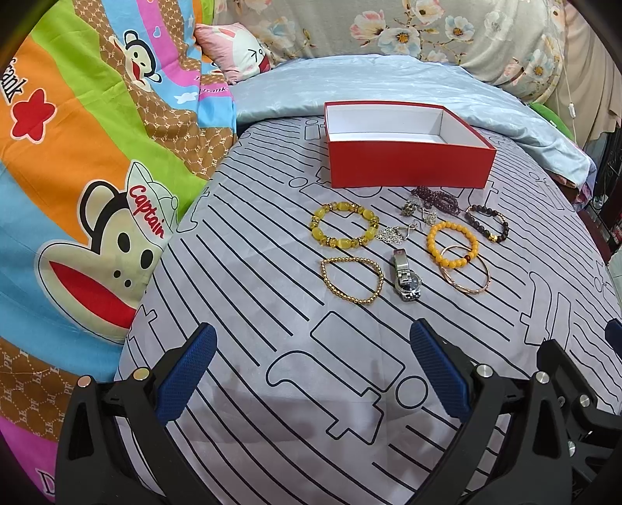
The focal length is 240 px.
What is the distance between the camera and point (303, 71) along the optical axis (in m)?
0.754

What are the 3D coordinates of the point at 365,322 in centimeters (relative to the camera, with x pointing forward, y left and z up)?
(18.6, -4.4, -5.7)

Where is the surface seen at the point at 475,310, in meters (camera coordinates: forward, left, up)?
(0.174, -0.149, -0.053)

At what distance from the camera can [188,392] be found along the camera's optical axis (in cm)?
7.6

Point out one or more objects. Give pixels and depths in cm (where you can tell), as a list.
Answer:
- striped grey sheet (241, 295): 21.4 cm
- red box (408, 165): 25.9 cm
- chunky yellow bracelet (344, 229)
- cartoon monkey blanket (78, 186)
- dark purple bead string (437, 196)
- silver watch (404, 276): 19.6 cm

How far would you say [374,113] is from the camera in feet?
1.204

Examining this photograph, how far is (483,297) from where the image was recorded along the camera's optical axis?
0.181 meters

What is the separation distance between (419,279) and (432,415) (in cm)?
11.8

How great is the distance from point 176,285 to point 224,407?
139mm

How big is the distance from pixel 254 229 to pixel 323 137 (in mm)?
242

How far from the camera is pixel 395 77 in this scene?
2.110 feet

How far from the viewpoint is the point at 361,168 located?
0.268 metres

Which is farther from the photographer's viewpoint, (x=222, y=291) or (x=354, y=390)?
(x=222, y=291)

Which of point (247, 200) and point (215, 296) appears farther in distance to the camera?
point (247, 200)

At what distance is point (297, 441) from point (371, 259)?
173 millimetres

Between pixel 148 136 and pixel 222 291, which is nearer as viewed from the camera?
pixel 222 291

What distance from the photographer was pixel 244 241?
10.06 inches

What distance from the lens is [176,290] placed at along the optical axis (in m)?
0.222
